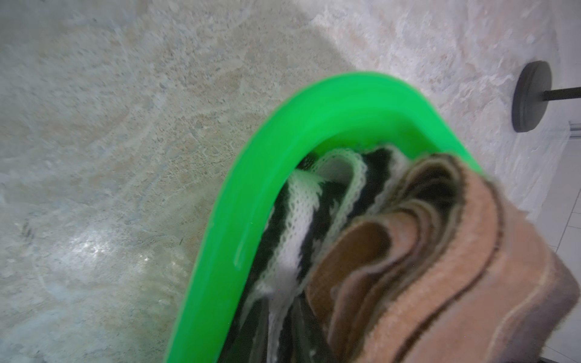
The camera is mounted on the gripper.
Depth to pixel 359,193, please. -> 8.4cm.
How far into the scene is pixel 524,153, counting from the camera? -> 42.2cm.
what depth is pixel 412,78 at -> 21.8cm.
is pixel 470,170 behind pixel 485,21 depth-wise
Answer yes or no. -> No.
Compare the depth of pixel 144,350 and pixel 270,327. Which is farther? -> Pixel 144,350.
I'm wondering how far pixel 412,78 is from pixel 270,327. -> 25.5cm.
Q: distance between pixel 485,21 and pixel 524,153? -> 31.8cm.
